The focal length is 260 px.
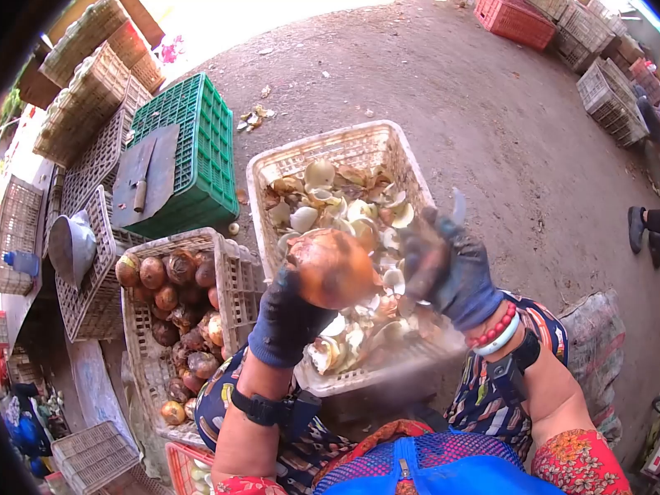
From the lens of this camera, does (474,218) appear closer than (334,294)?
No

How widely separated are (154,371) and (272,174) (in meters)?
0.661

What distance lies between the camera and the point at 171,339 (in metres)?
0.589

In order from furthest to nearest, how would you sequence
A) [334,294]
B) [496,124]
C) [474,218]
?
[496,124] → [474,218] → [334,294]

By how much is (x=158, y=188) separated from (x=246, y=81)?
719 millimetres

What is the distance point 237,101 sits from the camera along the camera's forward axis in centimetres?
92.7

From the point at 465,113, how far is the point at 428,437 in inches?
43.04

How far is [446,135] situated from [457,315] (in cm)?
81.0

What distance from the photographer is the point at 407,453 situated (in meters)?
0.222

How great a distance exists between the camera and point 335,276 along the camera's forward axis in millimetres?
229

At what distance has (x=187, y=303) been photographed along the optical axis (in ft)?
1.941

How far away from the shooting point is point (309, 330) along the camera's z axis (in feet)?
0.920

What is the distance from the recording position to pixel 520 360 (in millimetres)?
207

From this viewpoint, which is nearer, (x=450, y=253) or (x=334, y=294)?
(x=334, y=294)

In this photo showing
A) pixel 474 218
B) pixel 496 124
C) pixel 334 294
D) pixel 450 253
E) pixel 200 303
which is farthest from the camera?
pixel 496 124

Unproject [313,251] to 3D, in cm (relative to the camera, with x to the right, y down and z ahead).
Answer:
(-1.5, 0.4, 23.8)

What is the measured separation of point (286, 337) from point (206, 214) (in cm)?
65.3

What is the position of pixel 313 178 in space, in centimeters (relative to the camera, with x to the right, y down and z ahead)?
(-4.3, -17.2, 62.2)

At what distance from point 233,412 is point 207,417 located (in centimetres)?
7.3

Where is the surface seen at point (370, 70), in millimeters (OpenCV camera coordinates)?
(154, -779, 913)

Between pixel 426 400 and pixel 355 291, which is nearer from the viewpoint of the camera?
pixel 355 291

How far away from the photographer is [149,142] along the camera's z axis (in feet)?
1.989

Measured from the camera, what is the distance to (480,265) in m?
0.241
